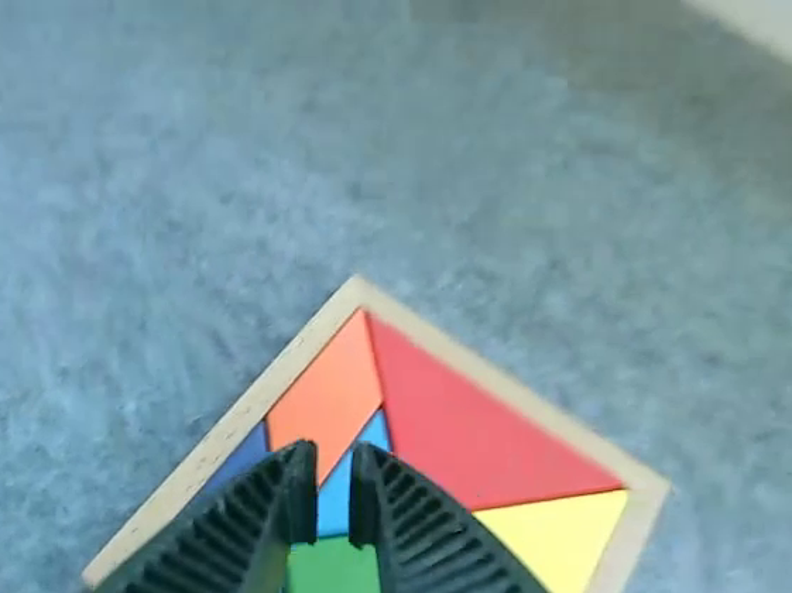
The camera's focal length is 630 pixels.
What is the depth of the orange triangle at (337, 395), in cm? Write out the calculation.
Real size ≈ 2.5 cm
Endpoints: (304, 371), (369, 419)
Size in pixels = sqrt((369 - 304)^2 + (419 - 371)^2) = 81 px
Distance = focal length * real size / size in pixels = 630 * 2.5 / 81 = 19.4 cm
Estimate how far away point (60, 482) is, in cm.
17.8
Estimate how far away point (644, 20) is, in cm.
32.1
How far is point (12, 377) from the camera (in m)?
0.19
